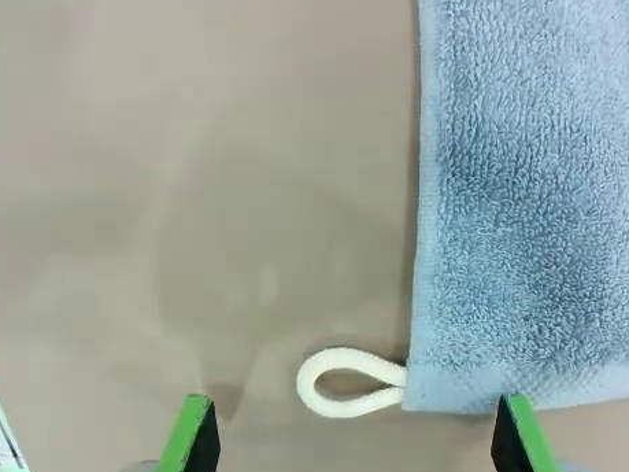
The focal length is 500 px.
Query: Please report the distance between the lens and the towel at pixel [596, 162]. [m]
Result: About 0.118m from the camera.
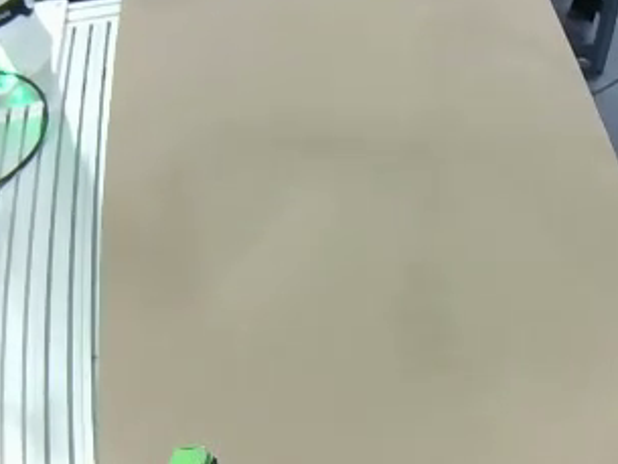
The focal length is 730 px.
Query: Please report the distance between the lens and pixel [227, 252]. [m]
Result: About 0.759m from the camera.
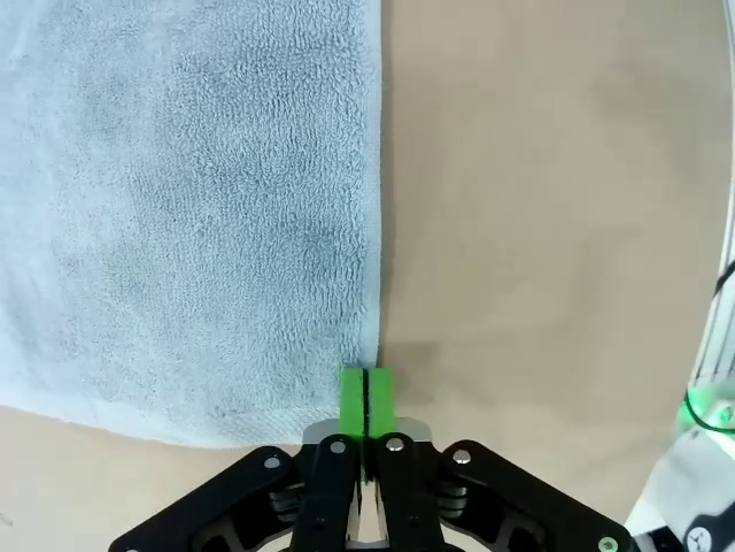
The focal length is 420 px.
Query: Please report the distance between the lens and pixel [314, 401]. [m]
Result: About 0.164m from the camera.
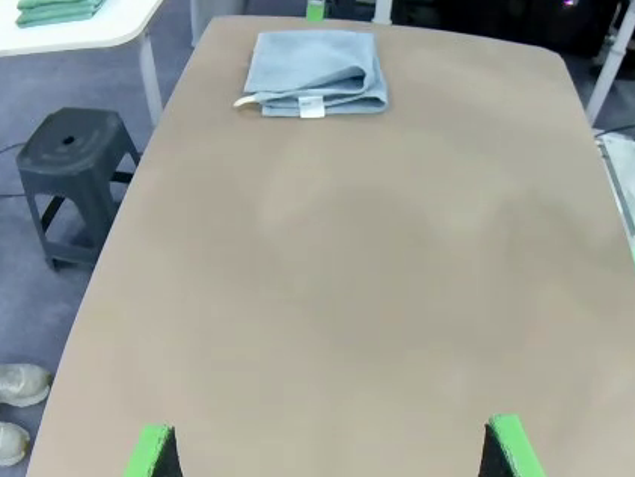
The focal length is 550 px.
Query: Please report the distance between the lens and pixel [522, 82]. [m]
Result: About 0.784m from the camera.
